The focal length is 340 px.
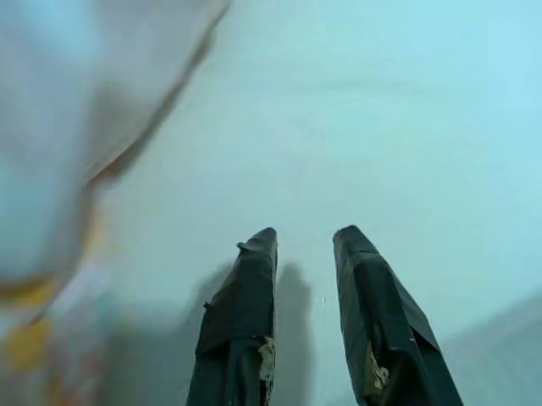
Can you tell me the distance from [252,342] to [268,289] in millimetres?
13

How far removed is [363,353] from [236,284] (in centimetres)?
3.0

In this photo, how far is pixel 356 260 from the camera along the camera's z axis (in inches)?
3.22

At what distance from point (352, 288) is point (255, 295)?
23 mm

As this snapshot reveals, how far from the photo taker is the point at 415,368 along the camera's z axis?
0.199 feet

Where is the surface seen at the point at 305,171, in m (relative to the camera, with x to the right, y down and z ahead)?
(0.020, -0.015, 0.194)

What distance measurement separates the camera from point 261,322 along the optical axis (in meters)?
0.068

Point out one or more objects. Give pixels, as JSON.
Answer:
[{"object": "pillow", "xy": [68, 127]}]

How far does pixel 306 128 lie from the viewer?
0.677ft

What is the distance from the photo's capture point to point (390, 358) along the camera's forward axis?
0.206 ft

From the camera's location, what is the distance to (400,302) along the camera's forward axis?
0.232ft

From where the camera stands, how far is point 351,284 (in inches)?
3.20

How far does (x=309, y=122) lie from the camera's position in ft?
0.683

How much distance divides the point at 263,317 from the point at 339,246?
0.036m

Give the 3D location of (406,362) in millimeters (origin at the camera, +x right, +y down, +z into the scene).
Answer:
(25, 30, 62)
